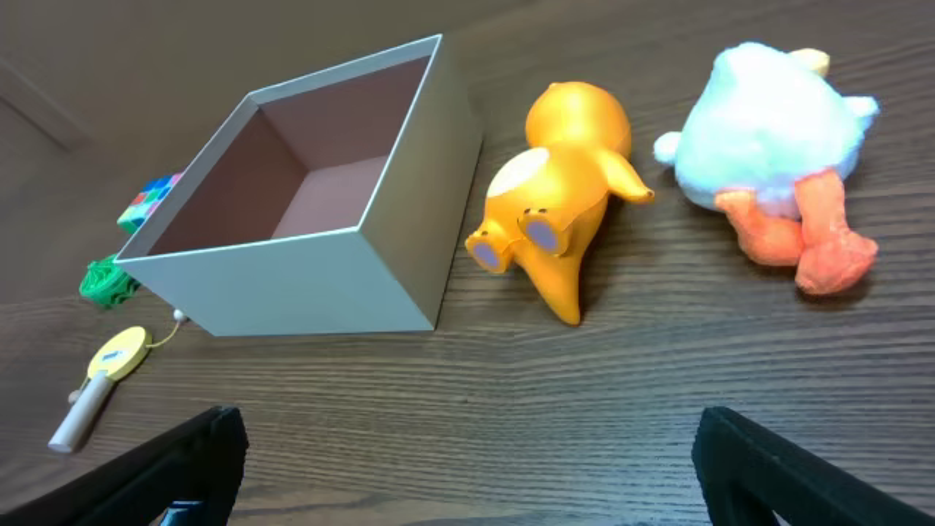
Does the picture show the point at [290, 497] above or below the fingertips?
below
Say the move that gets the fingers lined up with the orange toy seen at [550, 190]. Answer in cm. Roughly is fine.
right by 4 cm; up by 1 cm
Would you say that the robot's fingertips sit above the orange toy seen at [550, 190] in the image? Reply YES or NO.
NO
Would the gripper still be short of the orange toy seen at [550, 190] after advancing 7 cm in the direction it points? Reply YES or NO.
YES
